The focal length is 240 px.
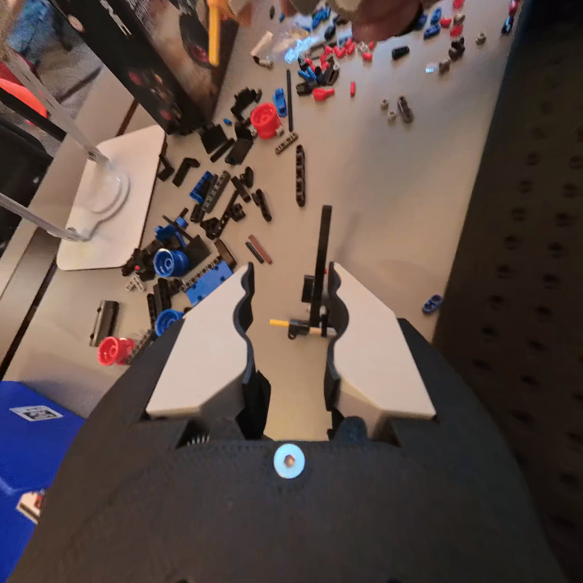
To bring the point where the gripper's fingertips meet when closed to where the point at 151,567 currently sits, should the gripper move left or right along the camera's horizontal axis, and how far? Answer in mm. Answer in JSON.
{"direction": "left", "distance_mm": 21}

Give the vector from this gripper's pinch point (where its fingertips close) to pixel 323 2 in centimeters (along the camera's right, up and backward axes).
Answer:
(4.1, 35.5, -16.2)

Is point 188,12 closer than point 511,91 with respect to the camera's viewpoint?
No

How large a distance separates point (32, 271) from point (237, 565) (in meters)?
0.542

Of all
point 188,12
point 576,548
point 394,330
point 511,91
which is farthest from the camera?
point 188,12

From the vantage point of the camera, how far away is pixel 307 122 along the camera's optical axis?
276 millimetres

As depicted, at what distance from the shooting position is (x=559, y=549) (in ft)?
0.408

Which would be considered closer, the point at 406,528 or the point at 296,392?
the point at 406,528

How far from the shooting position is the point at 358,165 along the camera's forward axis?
24.1cm

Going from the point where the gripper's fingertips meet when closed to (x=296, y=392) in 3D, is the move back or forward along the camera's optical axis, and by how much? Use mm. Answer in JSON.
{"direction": "forward", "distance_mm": 56}

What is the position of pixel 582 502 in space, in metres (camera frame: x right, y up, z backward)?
(0.150, -0.109, -0.126)

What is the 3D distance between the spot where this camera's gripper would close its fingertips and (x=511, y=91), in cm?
22.6

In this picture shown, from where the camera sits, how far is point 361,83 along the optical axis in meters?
0.264

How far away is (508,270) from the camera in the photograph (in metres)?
0.161

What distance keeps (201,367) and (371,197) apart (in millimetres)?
216

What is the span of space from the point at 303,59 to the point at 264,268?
0.879ft

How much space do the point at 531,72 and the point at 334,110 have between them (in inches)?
6.35

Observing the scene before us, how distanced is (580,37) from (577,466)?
0.291m

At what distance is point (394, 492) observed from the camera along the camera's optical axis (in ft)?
0.147

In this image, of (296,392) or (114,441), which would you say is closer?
(114,441)

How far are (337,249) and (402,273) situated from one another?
60mm

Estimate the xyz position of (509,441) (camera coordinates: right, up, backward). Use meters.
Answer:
(0.125, -0.086, -0.140)

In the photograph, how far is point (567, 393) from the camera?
137mm

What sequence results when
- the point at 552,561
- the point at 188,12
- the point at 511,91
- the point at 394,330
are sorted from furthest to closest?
1. the point at 188,12
2. the point at 511,91
3. the point at 394,330
4. the point at 552,561

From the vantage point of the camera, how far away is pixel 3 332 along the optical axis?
1.234 feet

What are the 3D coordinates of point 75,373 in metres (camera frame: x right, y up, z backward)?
(-0.267, -0.101, -0.302)

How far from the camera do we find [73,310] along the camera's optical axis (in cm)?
33.3
